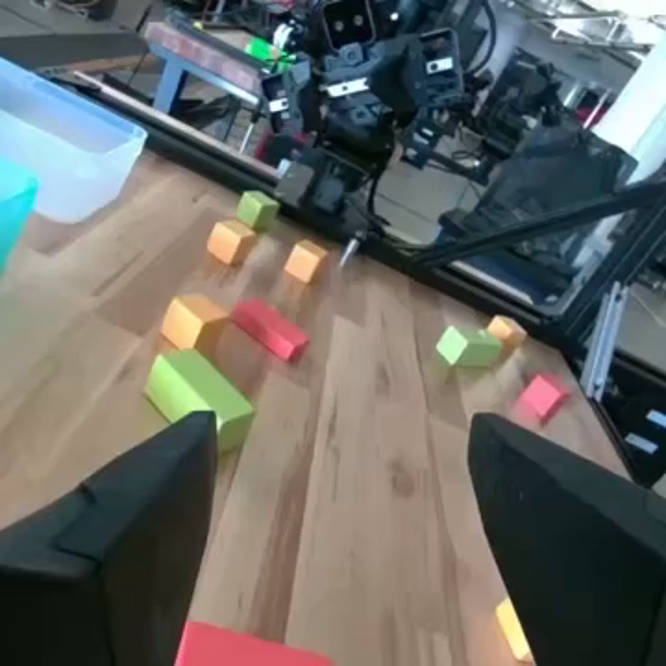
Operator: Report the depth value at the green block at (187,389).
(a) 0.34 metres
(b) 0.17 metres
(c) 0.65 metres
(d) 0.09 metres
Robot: a
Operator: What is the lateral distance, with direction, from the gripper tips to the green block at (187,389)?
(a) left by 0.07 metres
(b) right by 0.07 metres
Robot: a
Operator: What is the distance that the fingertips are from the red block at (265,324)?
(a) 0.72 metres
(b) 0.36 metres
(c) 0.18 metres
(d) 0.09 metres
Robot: b
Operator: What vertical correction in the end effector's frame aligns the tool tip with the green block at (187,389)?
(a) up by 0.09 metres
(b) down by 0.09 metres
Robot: b
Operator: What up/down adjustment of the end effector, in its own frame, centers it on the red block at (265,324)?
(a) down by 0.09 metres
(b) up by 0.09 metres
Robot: a
